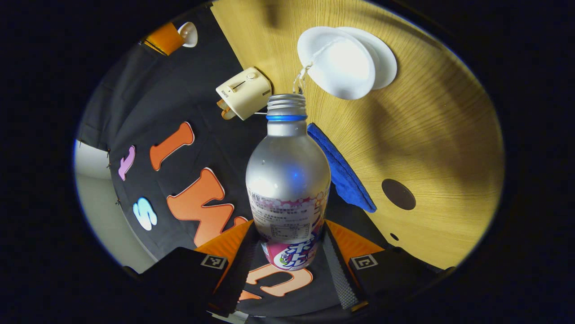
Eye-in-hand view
**Looking at this photo, what's the depth of pixel [353, 253]?**
7.6 centimeters.

**What is the depth value of pixel [196, 73]?**
40.8 centimeters.

**Tell me how far into the scene pixel [358, 231] sits, measured from the camera.**
49.0 centimeters.

**closer one? pixel [320, 197] / pixel [210, 233]**
Pixel [320, 197].

**Distance of pixel [224, 227] from the lens?**
48.4 centimeters.

**distance from camera to pixel [171, 209]?**
46.8 centimeters.

**Please compute the straight-line distance between pixel [320, 197] and pixel [358, 231].**
56.8 centimeters.

